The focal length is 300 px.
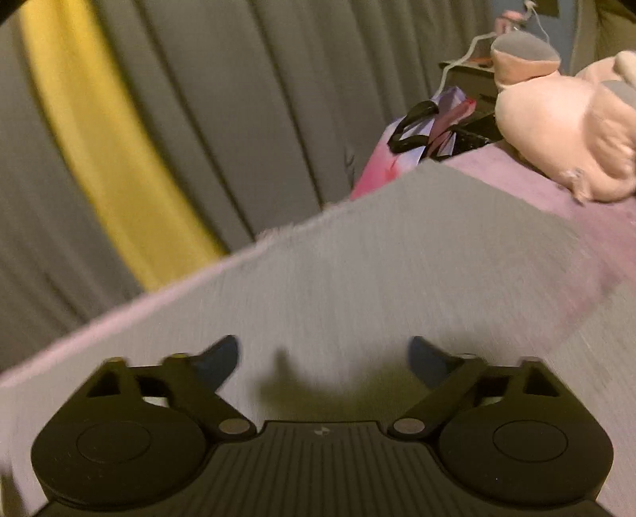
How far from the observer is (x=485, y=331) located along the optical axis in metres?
0.189

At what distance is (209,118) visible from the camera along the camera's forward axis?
2.535 feet

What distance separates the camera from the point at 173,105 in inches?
27.40

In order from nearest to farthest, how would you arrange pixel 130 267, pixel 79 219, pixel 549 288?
pixel 549 288, pixel 79 219, pixel 130 267

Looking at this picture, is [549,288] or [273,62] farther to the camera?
[273,62]

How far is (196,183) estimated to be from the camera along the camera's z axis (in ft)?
2.856

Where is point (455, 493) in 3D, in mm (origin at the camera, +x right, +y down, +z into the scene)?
(23, 38, 36)

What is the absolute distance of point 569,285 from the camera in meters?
0.183

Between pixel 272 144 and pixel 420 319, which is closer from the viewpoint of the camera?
pixel 420 319

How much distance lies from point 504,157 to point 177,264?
102.5 cm

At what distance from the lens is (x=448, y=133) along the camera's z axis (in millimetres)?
652

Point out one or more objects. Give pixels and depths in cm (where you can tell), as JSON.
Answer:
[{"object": "bag", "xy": [421, 131], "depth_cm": 66.4}, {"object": "grey pants", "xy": [398, 271], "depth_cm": 25.4}, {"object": "pink plush toy", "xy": [565, 127]}]

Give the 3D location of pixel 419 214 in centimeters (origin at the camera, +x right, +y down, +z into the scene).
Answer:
(10.2, -6.3, 29.8)

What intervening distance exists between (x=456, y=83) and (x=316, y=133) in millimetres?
554

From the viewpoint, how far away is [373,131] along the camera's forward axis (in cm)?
106.4

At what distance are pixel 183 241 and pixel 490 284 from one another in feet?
3.175

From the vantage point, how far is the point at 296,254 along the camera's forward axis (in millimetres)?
309

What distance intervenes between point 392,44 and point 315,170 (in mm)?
611
